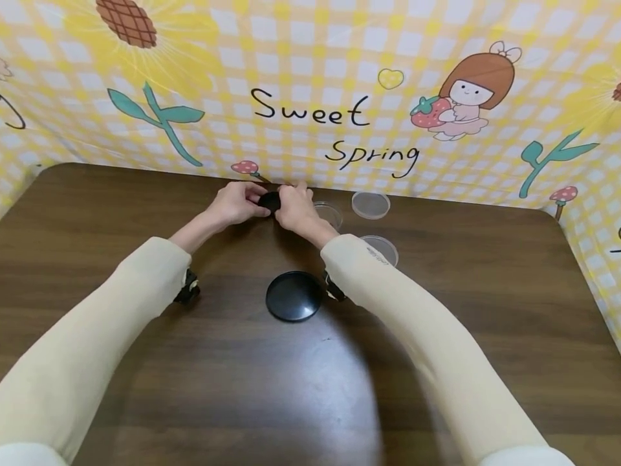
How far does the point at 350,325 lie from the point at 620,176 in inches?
21.20

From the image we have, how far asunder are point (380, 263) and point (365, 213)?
0.254 m

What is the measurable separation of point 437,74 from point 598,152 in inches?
14.27

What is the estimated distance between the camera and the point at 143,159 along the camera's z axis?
599 mm

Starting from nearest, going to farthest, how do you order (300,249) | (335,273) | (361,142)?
(335,273)
(361,142)
(300,249)

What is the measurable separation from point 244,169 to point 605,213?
65.3 centimetres

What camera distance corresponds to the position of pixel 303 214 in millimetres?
457

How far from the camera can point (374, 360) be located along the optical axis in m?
0.446

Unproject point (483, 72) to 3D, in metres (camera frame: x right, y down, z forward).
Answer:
(0.216, -0.224, 0.373)

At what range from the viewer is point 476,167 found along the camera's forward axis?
52.4cm

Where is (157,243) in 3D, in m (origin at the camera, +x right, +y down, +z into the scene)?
(-0.173, 0.013, 0.386)

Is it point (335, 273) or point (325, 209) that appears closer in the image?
point (335, 273)

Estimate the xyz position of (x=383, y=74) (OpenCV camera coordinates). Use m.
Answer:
(0.090, -0.214, 0.376)

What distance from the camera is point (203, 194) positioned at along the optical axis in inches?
24.21

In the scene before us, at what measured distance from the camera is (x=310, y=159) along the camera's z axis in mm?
542

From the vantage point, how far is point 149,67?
1.340ft

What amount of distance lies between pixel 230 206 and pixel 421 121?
1.019 feet

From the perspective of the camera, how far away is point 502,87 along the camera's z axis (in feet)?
1.262

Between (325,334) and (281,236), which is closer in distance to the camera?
(325,334)

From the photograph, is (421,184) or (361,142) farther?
(421,184)

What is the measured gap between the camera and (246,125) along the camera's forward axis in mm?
471

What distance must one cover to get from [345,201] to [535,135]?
338mm

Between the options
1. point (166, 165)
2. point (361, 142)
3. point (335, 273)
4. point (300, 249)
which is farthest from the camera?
point (166, 165)
